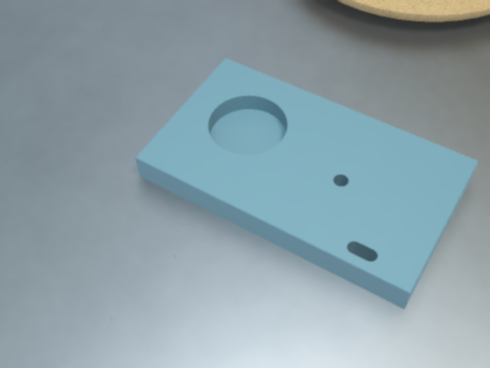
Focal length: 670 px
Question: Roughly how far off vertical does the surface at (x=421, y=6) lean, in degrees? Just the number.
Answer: 90

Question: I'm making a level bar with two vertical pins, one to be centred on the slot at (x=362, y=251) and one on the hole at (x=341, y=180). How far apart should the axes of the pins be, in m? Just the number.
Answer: 0.05

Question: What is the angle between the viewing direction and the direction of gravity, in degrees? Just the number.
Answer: 37

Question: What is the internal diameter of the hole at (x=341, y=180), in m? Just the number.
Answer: 0.01

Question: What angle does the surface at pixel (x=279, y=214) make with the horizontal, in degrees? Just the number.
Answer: 0

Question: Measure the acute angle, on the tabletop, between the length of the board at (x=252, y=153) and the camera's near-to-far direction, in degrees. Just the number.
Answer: 56

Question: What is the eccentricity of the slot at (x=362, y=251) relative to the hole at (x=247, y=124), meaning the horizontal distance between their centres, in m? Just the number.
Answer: 0.11

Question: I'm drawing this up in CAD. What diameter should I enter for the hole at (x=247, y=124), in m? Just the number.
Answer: 0.05

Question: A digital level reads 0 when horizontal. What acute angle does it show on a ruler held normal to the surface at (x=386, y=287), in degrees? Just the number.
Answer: 1

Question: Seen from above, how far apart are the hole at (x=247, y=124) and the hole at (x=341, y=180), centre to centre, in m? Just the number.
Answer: 0.07

